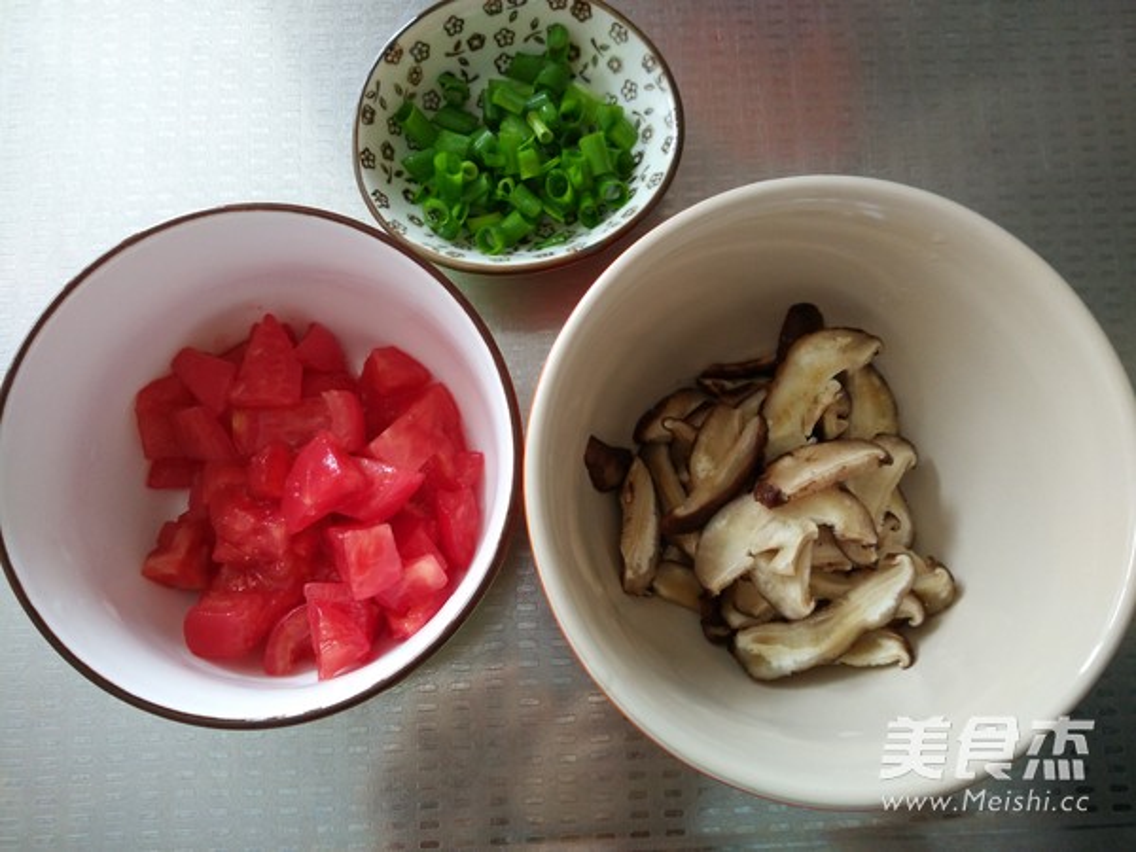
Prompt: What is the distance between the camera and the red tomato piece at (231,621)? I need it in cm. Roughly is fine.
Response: It's about 31cm away.

